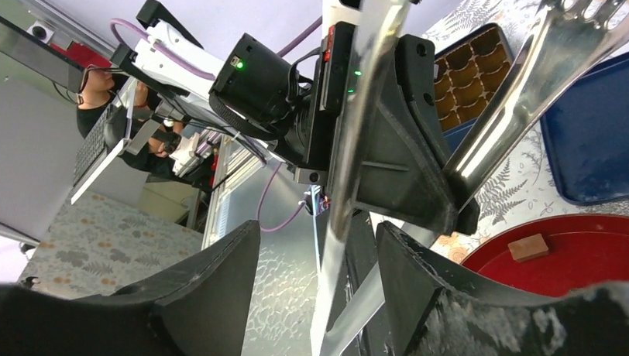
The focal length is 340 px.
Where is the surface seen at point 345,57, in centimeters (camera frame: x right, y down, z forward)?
(1.7, -6.8, 19.0)

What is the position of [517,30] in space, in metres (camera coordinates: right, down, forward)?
(0.335, -0.243, 0.544)

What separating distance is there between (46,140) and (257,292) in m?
2.136

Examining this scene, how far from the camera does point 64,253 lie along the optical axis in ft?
6.165

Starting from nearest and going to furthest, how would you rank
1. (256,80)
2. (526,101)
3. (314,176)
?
(526,101)
(314,176)
(256,80)

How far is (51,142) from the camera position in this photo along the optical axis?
210.3 cm

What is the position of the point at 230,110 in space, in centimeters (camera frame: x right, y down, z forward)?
(-6.6, -5.3, 26.5)

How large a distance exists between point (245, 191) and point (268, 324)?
1.455ft

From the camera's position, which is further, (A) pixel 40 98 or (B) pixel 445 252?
(A) pixel 40 98

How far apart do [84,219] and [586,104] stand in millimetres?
2442

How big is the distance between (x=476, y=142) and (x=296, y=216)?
2.066 feet

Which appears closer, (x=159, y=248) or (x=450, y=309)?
(x=450, y=309)

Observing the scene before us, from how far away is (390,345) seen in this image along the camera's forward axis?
1.442 ft

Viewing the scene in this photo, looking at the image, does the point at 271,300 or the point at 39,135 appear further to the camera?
the point at 39,135

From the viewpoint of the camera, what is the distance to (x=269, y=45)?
780 mm

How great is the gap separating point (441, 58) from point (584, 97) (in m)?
0.220

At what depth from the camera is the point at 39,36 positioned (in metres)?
0.706

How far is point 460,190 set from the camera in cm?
13.1

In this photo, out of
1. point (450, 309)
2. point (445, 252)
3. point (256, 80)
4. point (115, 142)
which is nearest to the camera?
point (450, 309)

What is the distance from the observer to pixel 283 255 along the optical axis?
2.297 feet

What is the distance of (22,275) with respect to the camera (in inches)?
66.61

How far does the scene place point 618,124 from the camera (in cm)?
37.3

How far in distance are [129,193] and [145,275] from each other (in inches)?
25.30
